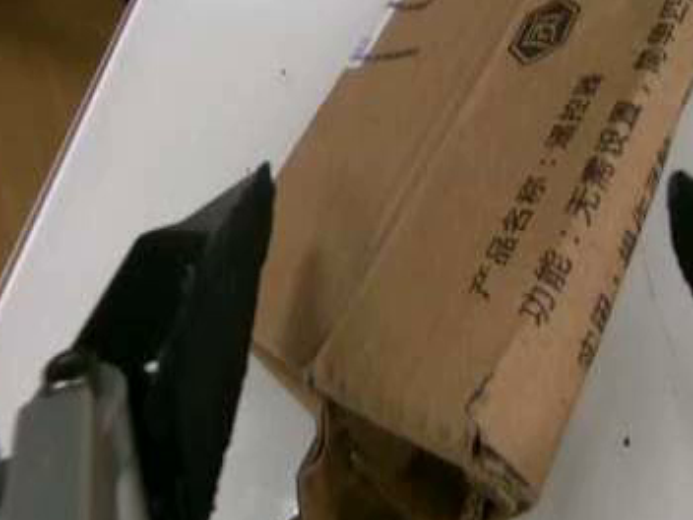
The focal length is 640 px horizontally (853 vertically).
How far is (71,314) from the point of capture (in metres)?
0.172

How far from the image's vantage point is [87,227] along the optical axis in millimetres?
181

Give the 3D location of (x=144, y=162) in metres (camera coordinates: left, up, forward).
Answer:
(0.056, 0.021, 0.186)

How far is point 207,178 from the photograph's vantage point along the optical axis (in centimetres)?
18.1

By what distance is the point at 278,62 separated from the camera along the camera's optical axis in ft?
0.628

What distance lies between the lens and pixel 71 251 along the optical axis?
0.179 meters

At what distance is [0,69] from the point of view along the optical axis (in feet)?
4.353

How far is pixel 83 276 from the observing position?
0.175 m

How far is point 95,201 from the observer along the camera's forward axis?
184mm

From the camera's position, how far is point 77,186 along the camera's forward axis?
188 millimetres
